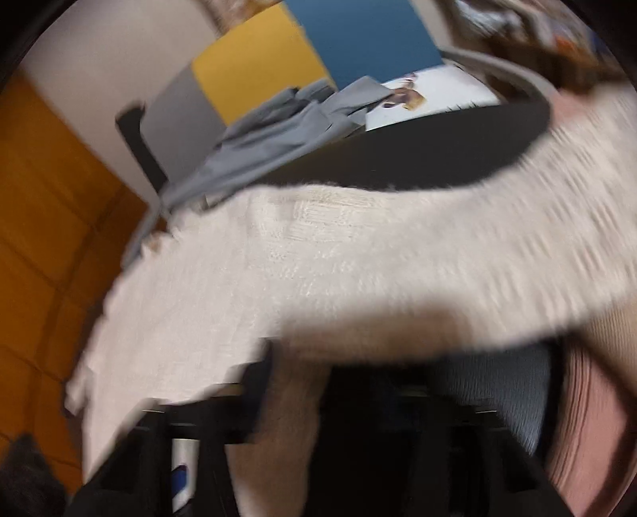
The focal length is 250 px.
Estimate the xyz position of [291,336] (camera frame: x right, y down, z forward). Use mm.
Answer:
(-16, 35, 146)

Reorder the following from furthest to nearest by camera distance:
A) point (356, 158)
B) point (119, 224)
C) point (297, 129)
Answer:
point (119, 224) > point (297, 129) > point (356, 158)

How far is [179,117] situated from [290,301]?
94.2 cm

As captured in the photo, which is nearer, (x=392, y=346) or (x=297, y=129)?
(x=392, y=346)

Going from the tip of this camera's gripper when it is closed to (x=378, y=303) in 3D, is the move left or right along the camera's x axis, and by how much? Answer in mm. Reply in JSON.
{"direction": "right", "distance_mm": 32}

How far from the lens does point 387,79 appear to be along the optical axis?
1.735ft

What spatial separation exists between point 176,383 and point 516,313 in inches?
9.38

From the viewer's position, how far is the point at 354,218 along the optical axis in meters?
0.17

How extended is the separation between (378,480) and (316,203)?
7.08 inches

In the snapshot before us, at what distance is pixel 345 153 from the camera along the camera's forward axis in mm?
247

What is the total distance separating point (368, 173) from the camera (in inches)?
8.21

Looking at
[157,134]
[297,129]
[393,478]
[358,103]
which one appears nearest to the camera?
[393,478]

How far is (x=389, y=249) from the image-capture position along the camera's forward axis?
0.487 ft

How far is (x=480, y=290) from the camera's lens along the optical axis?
10.6 cm

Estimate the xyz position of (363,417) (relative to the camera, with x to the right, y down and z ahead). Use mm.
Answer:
(22, 68, 105)

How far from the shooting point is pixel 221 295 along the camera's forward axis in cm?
19.1

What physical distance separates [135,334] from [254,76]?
2.559ft

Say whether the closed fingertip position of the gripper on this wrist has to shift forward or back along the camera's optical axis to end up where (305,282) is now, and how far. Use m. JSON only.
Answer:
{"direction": "forward", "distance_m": 0.032}

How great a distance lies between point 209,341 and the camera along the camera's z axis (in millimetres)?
173

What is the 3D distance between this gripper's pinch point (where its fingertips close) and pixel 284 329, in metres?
0.03

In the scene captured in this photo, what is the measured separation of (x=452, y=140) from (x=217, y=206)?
0.883 ft

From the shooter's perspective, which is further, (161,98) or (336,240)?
(161,98)

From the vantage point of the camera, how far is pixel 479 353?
0.09 m

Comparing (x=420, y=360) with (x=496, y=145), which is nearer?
(x=420, y=360)

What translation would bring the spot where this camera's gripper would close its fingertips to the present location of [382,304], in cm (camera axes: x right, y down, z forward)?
(3.4, -2.2, 0.2)

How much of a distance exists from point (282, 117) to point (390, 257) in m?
0.63

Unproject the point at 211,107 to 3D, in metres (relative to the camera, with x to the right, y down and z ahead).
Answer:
(-0.371, -0.594, 0.638)
